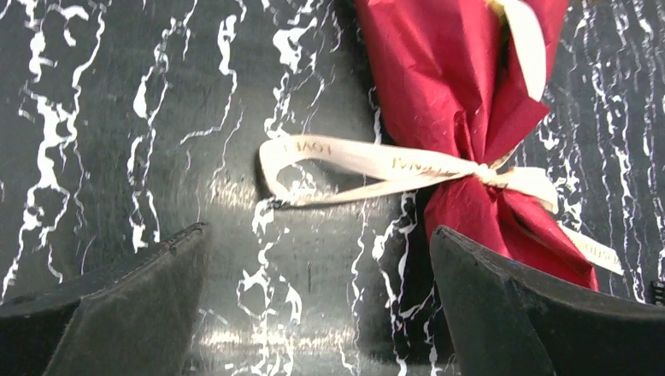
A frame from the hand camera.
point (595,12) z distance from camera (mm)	499
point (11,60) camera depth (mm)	245
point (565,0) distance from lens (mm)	306
